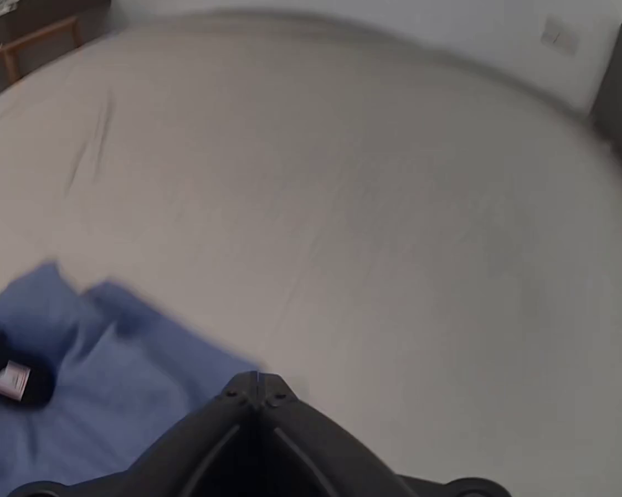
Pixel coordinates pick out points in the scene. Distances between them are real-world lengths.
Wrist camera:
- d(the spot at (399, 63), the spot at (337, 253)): 0.711 metres
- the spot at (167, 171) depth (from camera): 0.343 metres
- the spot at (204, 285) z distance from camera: 0.257 metres
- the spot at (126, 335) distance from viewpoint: 0.212 metres
